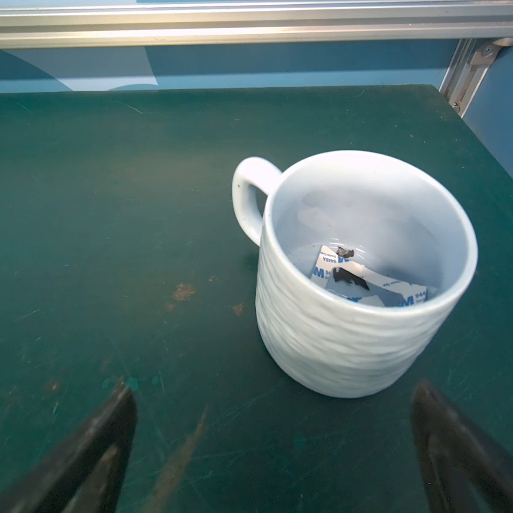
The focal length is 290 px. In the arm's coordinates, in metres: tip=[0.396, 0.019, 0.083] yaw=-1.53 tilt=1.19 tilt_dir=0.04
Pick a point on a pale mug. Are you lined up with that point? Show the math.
Pale mug: pixel (358, 200)
Going straight down, the gripper lands at: (262, 439)
Error right in the picture ≈ 0.057 m
Error up in the picture ≈ 0.104 m
Picture right, in the arm's axes = (cos(yaw), sin(yaw)) = (cos(-1.53), sin(-1.53)) = (0.041, -0.999)
Picture up, in the arm's axes = (-sin(yaw), cos(yaw)) = (0.999, 0.041)
Move = error right * picture right + error up * picture up = 0.057 * (0.041, -0.999) + 0.104 * (0.999, 0.041) = (0.106, -0.053) m
New position = tip + move = (0.396, 0.019) + (0.106, -0.053) = (0.502, -0.034) m
Distance to move = sqrt(0.106^2 + (-0.053)^2) = 0.119 m
Lined up (within 0.02 m)? 0.119 >= 0.02, so no
